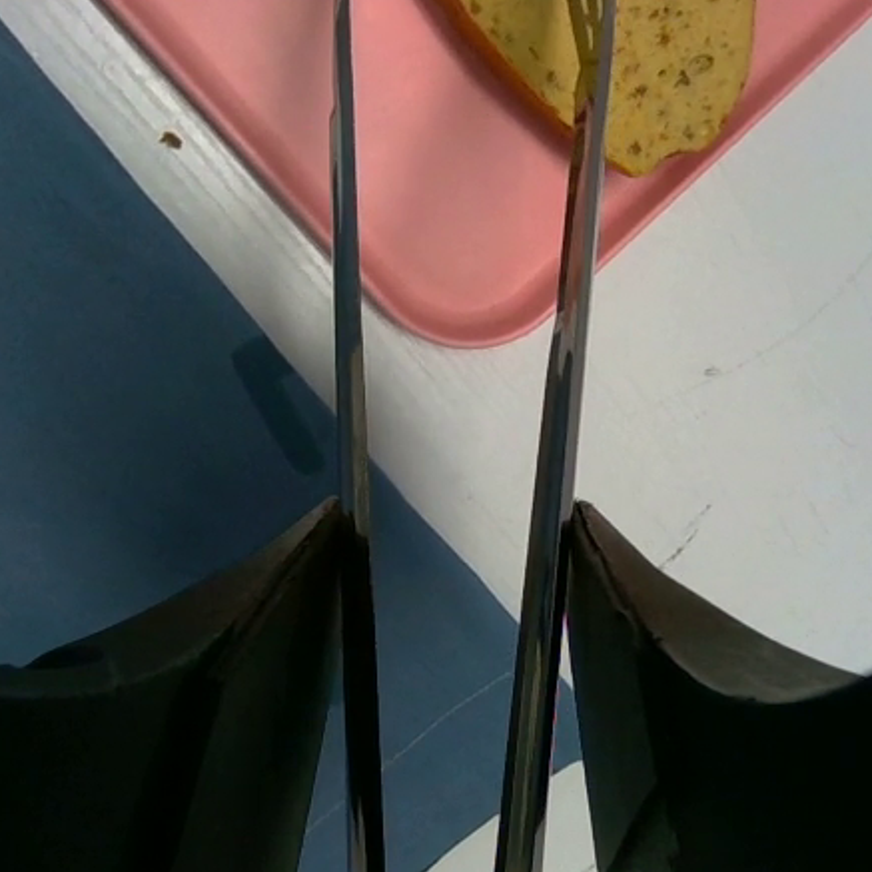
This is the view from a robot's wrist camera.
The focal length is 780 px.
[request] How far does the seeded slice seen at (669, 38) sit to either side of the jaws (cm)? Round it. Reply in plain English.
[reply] Measured sideways from the fingers, the position of the seeded slice seen at (669, 38) is 5 cm right.
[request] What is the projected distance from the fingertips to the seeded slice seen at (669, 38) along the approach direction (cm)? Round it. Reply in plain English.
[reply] The remaining forward travel before the fingers are even with the seeded slice seen at (669, 38) is 13 cm.
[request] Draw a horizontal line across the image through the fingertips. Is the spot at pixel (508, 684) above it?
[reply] No.
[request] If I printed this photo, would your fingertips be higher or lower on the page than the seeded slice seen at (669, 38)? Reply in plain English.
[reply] The fingertips are lower in the photo.
